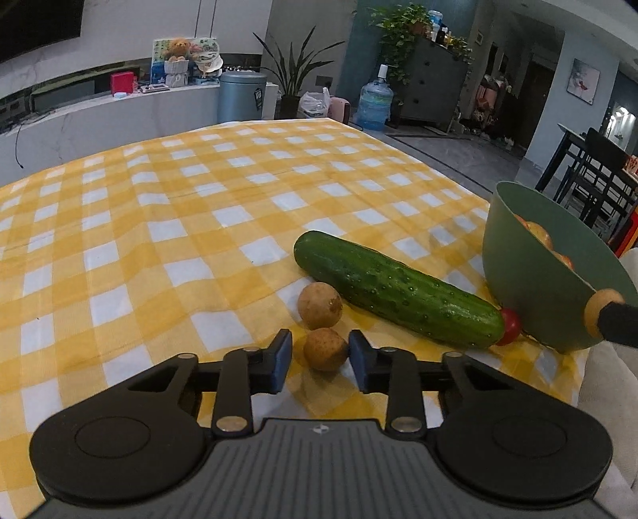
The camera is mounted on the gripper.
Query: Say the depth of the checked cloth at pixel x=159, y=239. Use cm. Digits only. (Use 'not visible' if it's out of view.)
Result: 21
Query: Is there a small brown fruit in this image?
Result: yes
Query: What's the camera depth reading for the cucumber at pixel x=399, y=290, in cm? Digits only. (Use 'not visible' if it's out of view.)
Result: 18
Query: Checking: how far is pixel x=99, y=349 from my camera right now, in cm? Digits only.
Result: 14
